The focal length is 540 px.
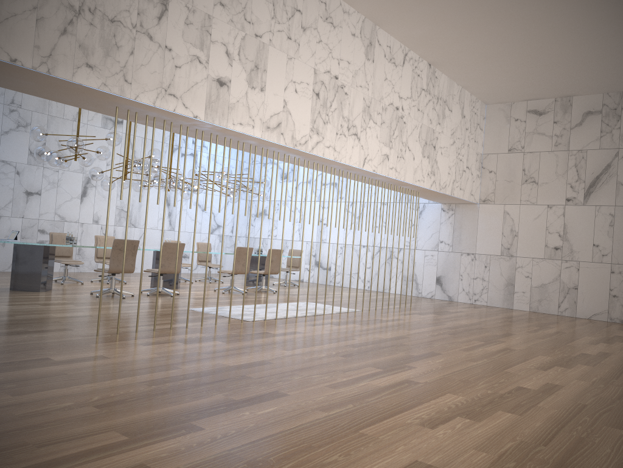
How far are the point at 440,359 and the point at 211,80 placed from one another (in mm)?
4160

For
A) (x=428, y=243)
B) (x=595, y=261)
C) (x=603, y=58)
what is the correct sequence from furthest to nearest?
1. (x=428, y=243)
2. (x=595, y=261)
3. (x=603, y=58)

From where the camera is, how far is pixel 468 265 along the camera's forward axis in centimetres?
1357

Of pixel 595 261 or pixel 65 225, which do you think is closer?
pixel 595 261

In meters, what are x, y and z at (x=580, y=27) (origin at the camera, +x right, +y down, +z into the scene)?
(4.36, -3.35, 8.75)

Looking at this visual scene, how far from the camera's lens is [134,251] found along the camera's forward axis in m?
9.32

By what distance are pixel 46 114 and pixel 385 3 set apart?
8684mm

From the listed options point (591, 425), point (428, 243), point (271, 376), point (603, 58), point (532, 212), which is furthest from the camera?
point (428, 243)

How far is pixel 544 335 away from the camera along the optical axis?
8.58m

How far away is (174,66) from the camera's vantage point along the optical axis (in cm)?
601

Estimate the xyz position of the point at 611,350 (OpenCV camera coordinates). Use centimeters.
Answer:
(421, 163, 759)

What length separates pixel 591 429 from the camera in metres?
3.78

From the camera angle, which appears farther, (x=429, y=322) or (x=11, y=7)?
(x=429, y=322)

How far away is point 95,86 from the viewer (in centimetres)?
527

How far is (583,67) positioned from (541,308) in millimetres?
5316

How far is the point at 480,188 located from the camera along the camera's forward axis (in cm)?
1350

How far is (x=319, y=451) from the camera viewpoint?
117 inches

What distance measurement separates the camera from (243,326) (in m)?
7.09

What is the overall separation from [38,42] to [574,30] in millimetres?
8084

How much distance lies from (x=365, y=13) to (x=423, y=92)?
2476mm

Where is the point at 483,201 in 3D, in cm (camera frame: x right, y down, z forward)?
(428, -81, 1344)

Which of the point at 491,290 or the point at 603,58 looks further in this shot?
the point at 491,290

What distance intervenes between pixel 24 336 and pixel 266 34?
466 centimetres
